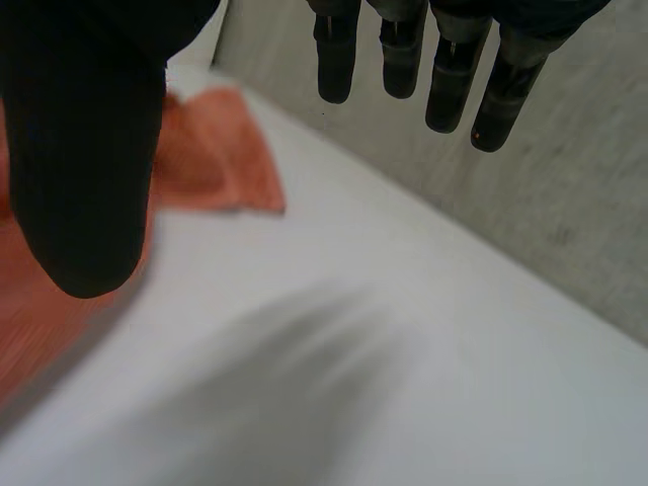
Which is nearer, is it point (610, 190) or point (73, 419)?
point (73, 419)

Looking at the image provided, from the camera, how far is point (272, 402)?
0.241 m

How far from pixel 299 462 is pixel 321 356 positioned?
7.8 centimetres

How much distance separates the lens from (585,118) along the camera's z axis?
536 mm

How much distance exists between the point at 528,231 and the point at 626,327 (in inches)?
7.20

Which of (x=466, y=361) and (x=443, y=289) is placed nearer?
(x=466, y=361)

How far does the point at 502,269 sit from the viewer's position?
1.834ft

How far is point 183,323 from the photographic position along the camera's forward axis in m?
0.264

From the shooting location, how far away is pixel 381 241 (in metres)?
0.475

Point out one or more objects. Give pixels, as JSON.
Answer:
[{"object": "towel", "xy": [213, 163]}]

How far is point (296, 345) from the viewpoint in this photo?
0.932 ft

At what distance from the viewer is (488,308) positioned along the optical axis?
44.1 centimetres

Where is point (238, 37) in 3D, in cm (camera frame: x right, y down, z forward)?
(-17.6, -43.3, 85.1)

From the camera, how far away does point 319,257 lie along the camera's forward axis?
385mm

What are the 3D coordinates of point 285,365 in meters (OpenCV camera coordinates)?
(-0.024, 0.084, 0.267)

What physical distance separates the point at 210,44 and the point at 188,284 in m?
0.735

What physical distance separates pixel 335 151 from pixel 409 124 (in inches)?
5.30

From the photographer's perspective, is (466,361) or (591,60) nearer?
(466,361)
